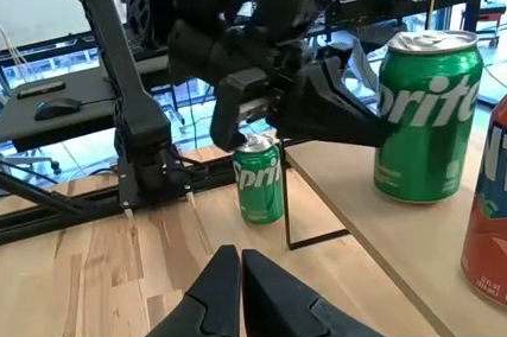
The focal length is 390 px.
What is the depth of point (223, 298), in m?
0.073
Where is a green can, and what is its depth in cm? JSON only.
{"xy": [258, 154], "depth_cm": 50.5}
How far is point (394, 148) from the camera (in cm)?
29.2
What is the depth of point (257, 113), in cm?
28.8
